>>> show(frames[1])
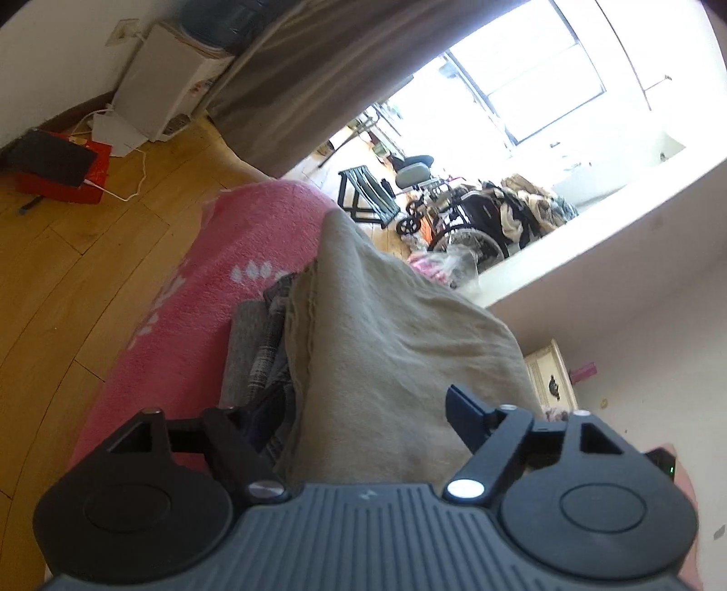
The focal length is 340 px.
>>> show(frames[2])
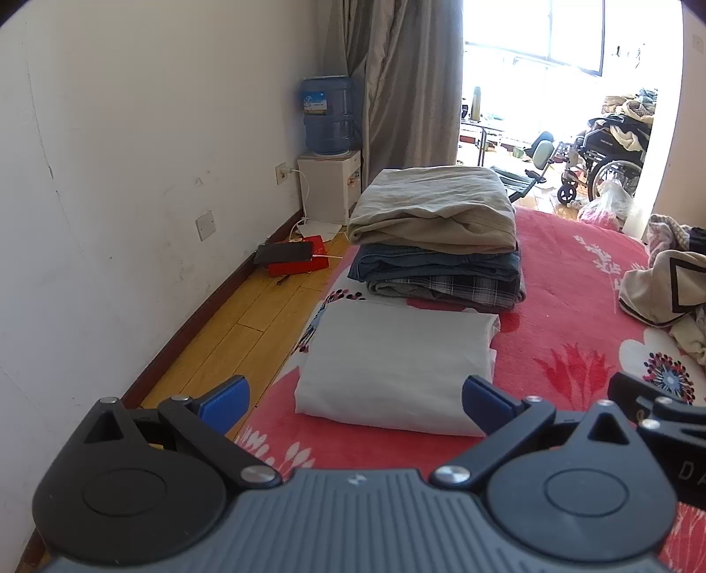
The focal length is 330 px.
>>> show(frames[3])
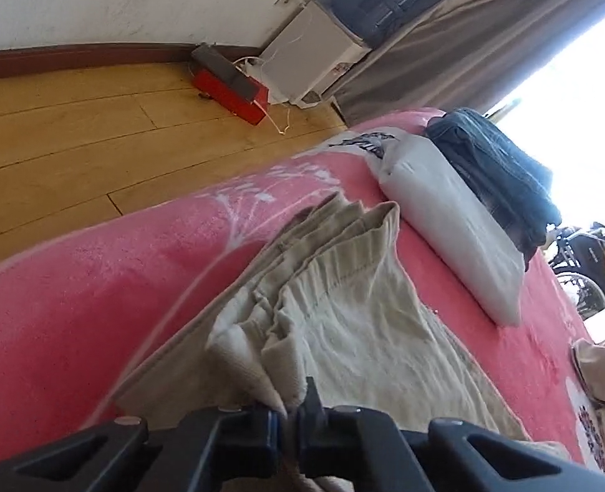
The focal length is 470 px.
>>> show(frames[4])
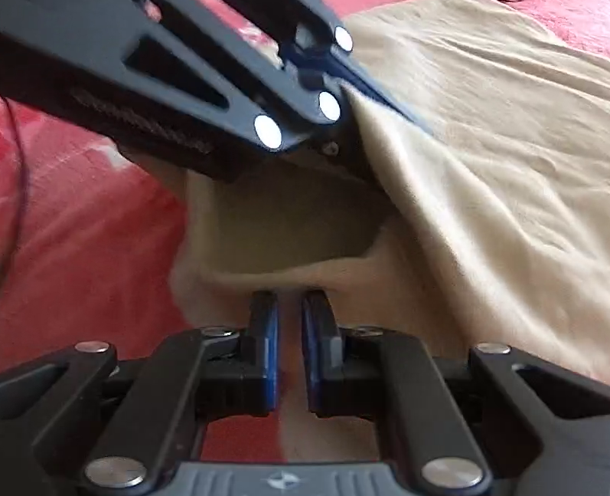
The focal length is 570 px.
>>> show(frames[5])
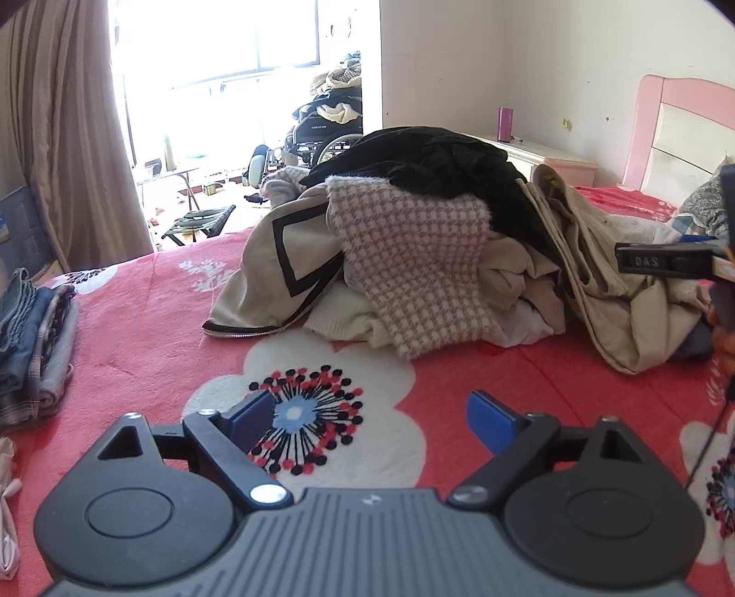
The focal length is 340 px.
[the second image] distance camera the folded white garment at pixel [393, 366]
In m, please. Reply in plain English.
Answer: Maybe 0.36 meters.
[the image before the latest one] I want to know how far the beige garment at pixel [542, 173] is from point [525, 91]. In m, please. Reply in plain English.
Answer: Straight line: 0.06 meters.
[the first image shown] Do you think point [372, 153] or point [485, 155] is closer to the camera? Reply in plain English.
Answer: Point [372, 153] is the nearer one.
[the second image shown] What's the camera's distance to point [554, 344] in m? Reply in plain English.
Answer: About 0.43 meters from the camera.
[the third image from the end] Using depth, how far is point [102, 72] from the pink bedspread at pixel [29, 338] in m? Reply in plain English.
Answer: That's roughly 1.10 meters.
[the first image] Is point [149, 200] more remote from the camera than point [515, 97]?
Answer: No.
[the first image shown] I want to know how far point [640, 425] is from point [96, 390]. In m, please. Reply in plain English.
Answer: It comes to 2.34 meters.
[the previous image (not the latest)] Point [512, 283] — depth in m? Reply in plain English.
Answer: 0.15 meters from the camera.
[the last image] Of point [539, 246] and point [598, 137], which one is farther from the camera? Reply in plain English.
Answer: Point [598, 137] lies farther out.
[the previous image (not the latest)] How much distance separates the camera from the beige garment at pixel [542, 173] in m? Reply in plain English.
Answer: That's 0.22 meters.
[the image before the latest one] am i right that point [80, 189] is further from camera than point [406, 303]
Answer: Yes.
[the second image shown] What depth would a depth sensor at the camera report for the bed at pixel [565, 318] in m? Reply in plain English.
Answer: 0.47 meters or so.
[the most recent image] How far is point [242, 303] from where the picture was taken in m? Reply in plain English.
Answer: Its depth is about 0.39 meters.
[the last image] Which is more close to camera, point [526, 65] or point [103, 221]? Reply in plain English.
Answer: Point [103, 221] is in front.
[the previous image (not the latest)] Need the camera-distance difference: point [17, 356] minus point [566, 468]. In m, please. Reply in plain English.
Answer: 0.17 meters behind.
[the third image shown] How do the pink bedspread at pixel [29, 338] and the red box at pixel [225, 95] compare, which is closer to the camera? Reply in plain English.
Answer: I'd say the pink bedspread.
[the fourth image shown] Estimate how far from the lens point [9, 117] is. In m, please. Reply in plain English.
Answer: 0.35 meters or so.
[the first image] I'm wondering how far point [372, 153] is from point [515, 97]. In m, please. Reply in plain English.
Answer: ~1.47 meters
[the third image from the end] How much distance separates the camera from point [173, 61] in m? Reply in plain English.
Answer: It's roughly 1.31 meters from the lens.
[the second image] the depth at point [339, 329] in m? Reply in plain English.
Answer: The depth is 0.41 meters.
